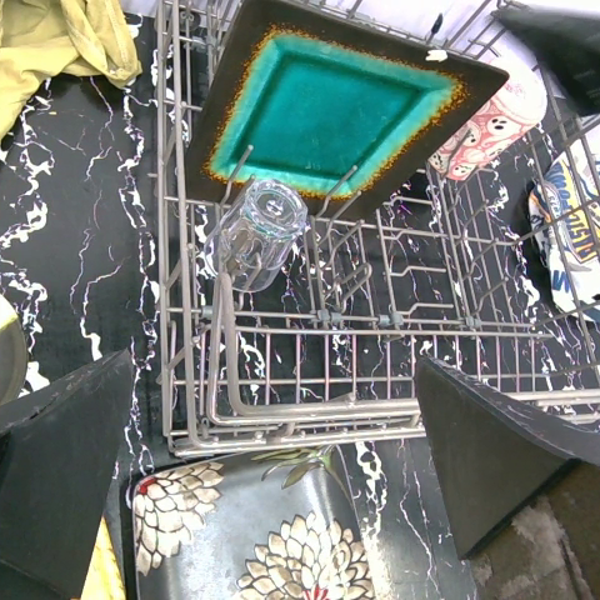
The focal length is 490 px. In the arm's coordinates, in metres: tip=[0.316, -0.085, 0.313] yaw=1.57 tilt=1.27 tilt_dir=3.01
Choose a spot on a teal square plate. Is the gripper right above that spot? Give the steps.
Teal square plate: at (329, 94)
Spot straight below the gripper: (144, 451)
Error right in the image ≈ 0.086 m
Error up in the image ≈ 0.251 m
Image right, in the arm's axes = (cos(yaw), sin(yaw)) = (cos(1.57), sin(1.57)) = (0.001, 1.000)
Image up, in the arm's axes = (-sin(yaw), cos(yaw)) = (-1.000, 0.001)
Move = error right * image right + error up * image up = 0.086 * (0.001, 1.000) + 0.251 * (-1.000, 0.001) = (-0.251, 0.086) m
Goal = tip + move = (0.316, -0.085) + (-0.251, 0.086) = (0.065, 0.001) m
Length of the move = sqrt((-0.251)^2 + 0.086^2) = 0.265 m
Lined up (within 0.02 m)? 0.265 >= 0.02, so no
